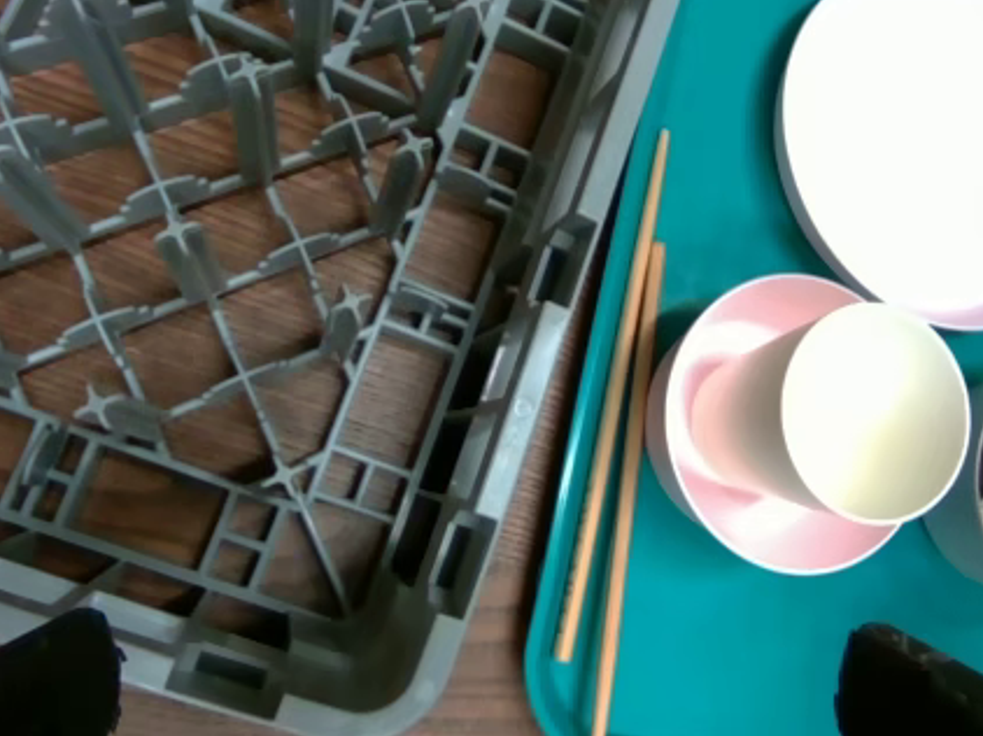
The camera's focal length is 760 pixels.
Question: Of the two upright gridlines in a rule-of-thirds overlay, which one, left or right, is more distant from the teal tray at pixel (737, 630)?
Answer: left

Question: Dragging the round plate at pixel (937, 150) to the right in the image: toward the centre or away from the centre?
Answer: away from the centre

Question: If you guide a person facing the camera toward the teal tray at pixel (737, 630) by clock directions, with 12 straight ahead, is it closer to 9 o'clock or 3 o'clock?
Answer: 9 o'clock

